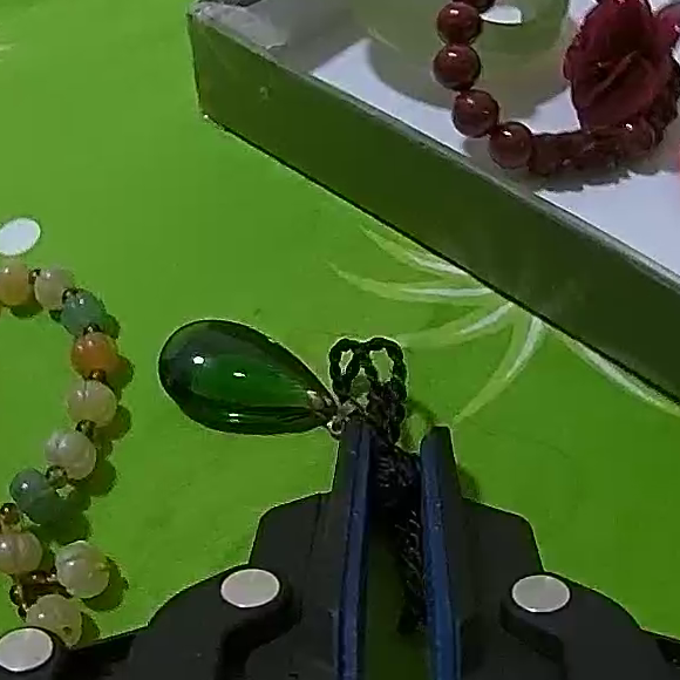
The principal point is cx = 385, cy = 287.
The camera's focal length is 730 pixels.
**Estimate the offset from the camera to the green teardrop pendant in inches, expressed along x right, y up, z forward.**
(-1.2, -0.7, 5.2)

